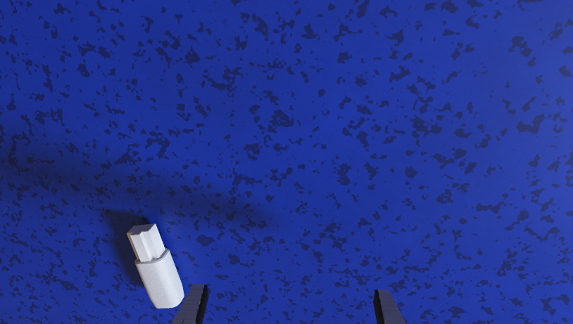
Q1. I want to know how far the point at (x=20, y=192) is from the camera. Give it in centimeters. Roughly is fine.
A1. 20 centimeters

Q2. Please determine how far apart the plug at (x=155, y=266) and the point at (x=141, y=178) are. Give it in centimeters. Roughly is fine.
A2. 4 centimeters

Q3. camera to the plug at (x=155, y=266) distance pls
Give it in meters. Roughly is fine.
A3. 0.19 meters

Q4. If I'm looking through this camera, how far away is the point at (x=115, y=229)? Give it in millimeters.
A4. 199 millimeters

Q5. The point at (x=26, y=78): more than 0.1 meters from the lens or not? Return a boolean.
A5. True

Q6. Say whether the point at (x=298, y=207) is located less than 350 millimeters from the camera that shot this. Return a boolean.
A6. True

